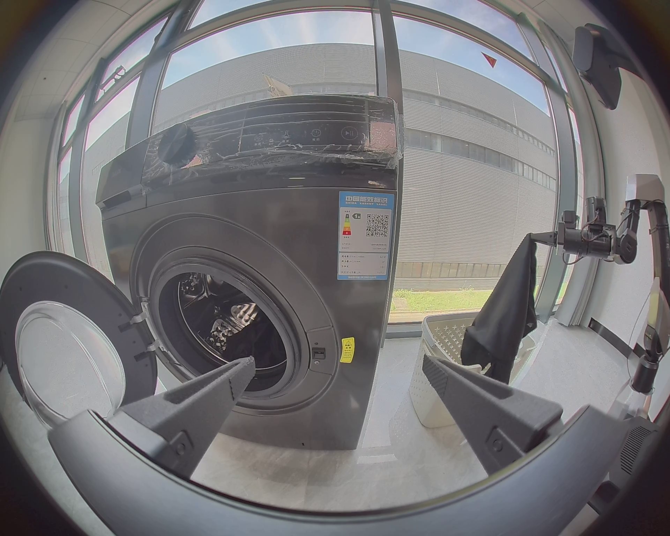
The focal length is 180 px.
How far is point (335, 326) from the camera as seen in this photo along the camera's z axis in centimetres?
26.2

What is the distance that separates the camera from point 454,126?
0.669 meters

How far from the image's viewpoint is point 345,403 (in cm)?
32.5

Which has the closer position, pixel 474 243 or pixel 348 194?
pixel 348 194

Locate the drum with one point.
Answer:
[220, 328]

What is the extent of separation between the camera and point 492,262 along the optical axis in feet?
2.957

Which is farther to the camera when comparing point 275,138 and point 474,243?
point 474,243

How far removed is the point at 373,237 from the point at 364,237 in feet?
0.036

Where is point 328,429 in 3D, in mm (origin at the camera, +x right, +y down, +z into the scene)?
(-16, 416, 365)

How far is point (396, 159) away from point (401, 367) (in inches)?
35.25

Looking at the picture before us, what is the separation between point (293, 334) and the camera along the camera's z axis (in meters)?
0.274

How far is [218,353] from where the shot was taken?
41.2cm

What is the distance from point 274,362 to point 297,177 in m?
0.427

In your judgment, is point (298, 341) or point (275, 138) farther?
point (298, 341)

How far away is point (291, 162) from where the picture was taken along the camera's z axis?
186mm

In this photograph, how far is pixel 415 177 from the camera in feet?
2.496

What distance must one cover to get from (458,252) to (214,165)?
1089 millimetres

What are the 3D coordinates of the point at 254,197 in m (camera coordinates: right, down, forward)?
(-0.098, -0.086, 0.204)
